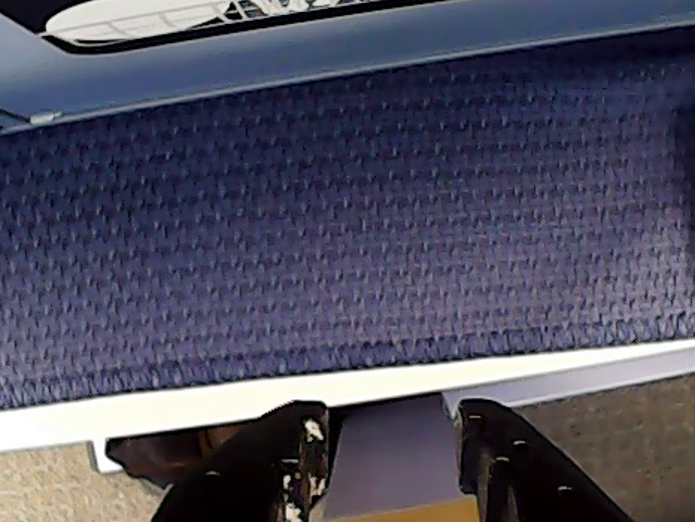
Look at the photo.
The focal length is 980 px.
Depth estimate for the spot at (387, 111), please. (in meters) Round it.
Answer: 0.26m
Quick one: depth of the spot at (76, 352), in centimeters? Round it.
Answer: 27cm
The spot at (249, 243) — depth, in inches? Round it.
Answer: 11in
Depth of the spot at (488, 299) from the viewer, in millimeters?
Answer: 269mm
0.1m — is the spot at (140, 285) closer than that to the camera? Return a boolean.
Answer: False
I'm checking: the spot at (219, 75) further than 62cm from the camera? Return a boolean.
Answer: False
